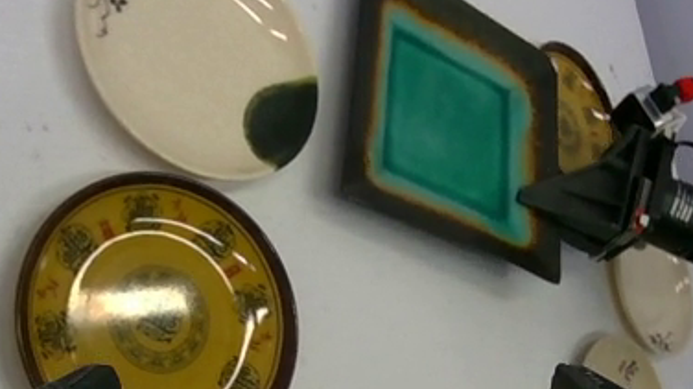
Question: which object is closer to the fingertips, the big teal square plate @ (452,131) or the cream plate @ (198,58)? just the name please.
Answer: The cream plate.

Question: Tell me whether the brown-yellow patterned plate @ (153,279) has to head closer to the camera or farther from the camera to reach the big teal square plate @ (452,131).
Answer: Farther.

Question: Need to move the gripper toward the brown-yellow patterned plate @ (153,279) — which way sideways should it go?
Answer: Left.

